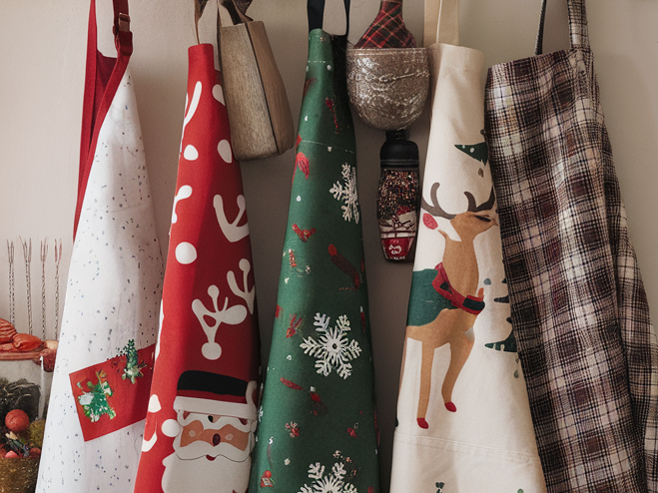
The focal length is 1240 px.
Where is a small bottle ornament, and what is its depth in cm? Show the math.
Location: (398, 197)
Opposite edges: (398, 129), (398, 262)
Apparent span = 262 - 129 = 133 px
True span: about 13.7 cm
Depth = focal length * true span / apparent span = 1240 * 13.7 / 133 = 127.7 cm
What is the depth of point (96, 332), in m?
1.23
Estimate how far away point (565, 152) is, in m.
1.25
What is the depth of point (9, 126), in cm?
133.4
